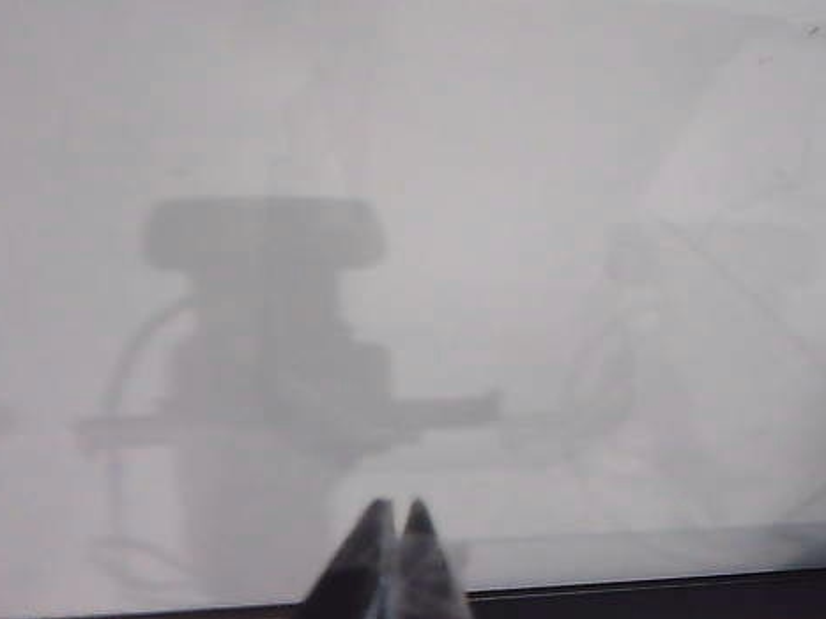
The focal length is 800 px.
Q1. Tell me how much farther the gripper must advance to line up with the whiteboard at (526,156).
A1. ~149 mm.

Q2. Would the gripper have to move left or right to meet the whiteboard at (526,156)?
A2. Right.

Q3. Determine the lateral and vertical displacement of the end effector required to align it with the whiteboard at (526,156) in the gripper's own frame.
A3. Right by 22 mm / down by 21 mm.

